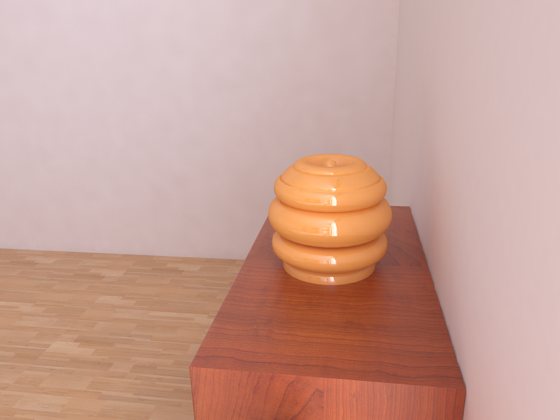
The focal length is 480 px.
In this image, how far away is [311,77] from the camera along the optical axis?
2228 mm

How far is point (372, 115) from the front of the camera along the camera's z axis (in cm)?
224

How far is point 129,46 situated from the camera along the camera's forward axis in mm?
2307

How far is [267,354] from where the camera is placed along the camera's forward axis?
78cm

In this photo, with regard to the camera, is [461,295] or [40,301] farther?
[40,301]

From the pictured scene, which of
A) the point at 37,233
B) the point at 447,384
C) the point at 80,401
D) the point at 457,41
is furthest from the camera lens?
the point at 37,233

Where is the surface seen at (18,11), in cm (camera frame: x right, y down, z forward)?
(-126, -96, 233)

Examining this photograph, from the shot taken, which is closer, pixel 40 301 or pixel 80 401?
pixel 80 401

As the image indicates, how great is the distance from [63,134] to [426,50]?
1976 mm

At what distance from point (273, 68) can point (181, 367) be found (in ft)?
4.45

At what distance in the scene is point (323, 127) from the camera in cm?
229

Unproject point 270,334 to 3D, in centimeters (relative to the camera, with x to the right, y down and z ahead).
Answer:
(-2, 21, 83)

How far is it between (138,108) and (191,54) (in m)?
0.38

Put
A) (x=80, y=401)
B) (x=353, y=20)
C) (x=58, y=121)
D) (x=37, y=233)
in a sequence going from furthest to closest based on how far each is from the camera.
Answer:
(x=37, y=233)
(x=58, y=121)
(x=353, y=20)
(x=80, y=401)

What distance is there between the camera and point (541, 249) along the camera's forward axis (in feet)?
1.42

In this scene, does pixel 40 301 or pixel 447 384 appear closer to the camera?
pixel 447 384

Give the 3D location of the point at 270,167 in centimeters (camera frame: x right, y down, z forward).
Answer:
(-4, -21, 240)

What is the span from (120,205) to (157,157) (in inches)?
14.2

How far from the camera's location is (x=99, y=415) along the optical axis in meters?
1.51

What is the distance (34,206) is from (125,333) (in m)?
1.16

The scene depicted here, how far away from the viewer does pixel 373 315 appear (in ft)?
2.88

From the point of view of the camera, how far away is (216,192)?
2.48 m

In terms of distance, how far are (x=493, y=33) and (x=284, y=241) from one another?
561 millimetres
